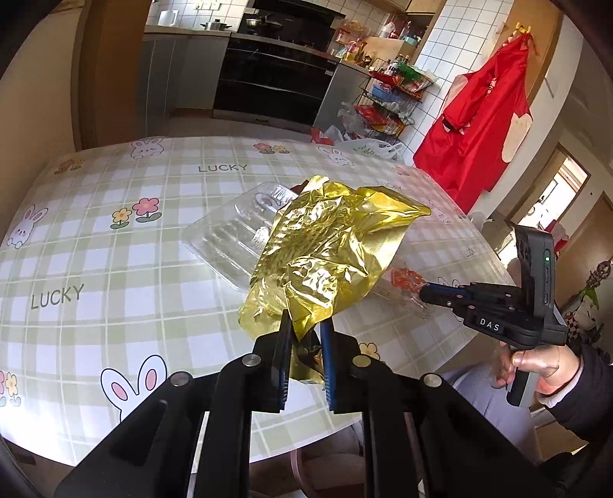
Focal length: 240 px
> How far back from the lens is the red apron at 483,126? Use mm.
Looks like 638 mm.
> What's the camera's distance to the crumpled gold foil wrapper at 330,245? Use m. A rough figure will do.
It's 0.12 m away.
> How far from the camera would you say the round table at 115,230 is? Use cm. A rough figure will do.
23 cm.
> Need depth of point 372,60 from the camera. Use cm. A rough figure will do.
It's about 151 cm away.
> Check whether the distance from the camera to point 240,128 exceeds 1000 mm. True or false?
True
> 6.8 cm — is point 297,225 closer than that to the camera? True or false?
False
